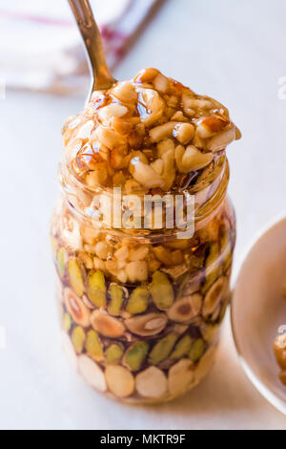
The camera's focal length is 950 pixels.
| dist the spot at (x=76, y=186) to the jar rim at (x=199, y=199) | 47 millimetres |
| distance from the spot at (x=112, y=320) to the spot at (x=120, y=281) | 20 millimetres |
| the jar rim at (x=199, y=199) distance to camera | 359 millimetres |
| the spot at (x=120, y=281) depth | 368 millimetres |
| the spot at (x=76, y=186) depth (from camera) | 359 millimetres |
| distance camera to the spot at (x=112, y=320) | 380 millimetres |
